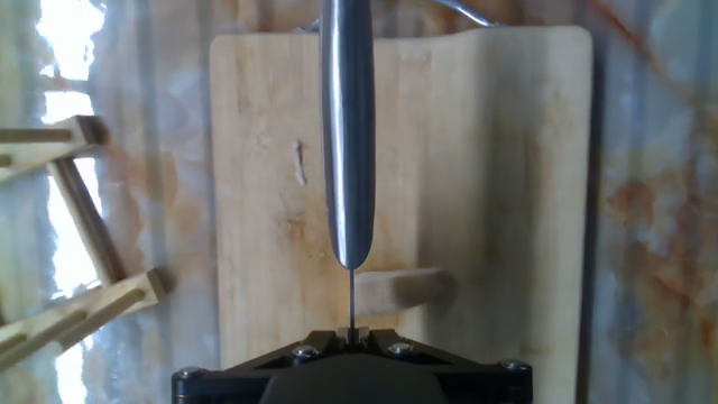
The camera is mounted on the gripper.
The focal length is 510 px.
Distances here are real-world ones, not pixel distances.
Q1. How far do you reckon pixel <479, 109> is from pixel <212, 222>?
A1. Roughly 19.1 cm in a straight line.

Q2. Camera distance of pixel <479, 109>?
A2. Depth: 31.3 cm.

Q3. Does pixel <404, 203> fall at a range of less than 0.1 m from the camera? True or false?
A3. false

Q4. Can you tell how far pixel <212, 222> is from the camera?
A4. Pixel <212, 222> sits about 34.5 cm away.

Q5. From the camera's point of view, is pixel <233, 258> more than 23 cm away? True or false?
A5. true

